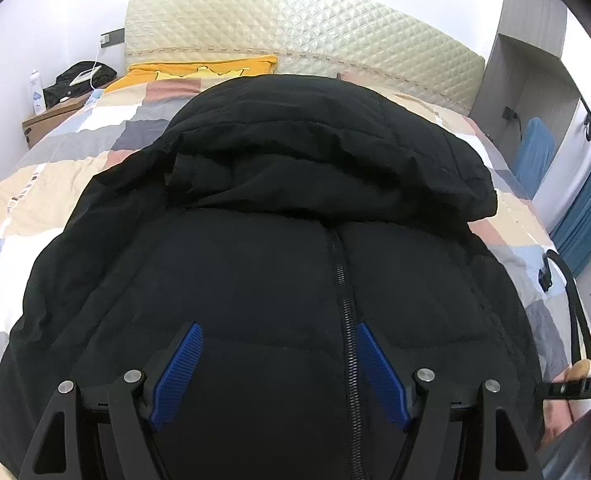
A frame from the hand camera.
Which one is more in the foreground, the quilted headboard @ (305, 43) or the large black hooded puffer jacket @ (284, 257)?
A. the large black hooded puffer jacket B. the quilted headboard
A. the large black hooded puffer jacket

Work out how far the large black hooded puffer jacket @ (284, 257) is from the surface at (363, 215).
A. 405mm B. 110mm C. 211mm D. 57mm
B. 110mm

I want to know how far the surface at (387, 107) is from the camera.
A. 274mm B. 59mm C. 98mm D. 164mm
A. 274mm

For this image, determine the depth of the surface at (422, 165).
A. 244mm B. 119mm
A. 244mm

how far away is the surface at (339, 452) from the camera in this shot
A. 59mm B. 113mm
B. 113mm

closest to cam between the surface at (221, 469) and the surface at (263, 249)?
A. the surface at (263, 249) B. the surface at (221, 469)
B. the surface at (221, 469)

